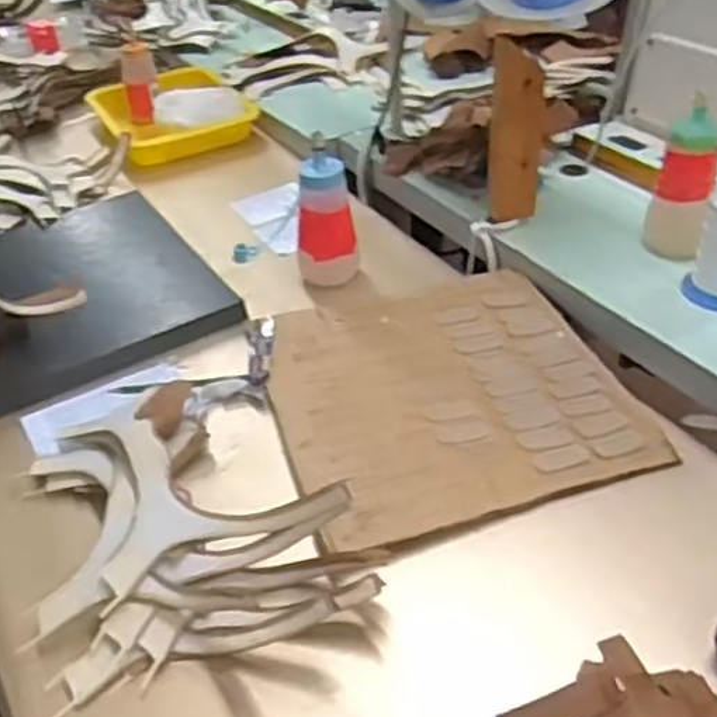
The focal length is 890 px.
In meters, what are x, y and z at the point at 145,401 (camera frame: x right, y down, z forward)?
(-0.172, 0.034, 0.715)

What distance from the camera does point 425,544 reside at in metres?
0.634

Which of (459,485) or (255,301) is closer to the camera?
(459,485)

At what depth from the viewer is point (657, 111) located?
1024mm

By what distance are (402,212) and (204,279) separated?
0.289 metres

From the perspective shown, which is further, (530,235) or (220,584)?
(530,235)

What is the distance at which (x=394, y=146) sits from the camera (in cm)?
106.2

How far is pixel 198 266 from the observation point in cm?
91.6

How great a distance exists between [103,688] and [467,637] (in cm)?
23.1

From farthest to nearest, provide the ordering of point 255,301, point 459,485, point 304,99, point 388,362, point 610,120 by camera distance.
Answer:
point 304,99
point 610,120
point 255,301
point 388,362
point 459,485

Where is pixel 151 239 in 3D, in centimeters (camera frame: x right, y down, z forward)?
(-22.9, -13.1, 96.8)

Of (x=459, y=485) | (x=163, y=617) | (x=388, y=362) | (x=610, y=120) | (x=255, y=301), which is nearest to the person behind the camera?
(x=163, y=617)

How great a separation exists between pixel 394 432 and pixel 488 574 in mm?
143

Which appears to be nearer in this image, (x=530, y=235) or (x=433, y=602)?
(x=433, y=602)

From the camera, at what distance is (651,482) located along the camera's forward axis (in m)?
0.675

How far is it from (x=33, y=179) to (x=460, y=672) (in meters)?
0.786

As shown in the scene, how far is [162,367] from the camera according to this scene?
2.675 feet

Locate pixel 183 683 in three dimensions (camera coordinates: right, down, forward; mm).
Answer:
(-108, 201, 558)

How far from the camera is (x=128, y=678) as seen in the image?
22.00 inches

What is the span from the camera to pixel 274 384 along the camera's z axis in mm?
766

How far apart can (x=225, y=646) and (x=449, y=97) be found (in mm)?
806

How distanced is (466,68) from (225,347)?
65.2 cm

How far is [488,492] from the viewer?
2.179 feet
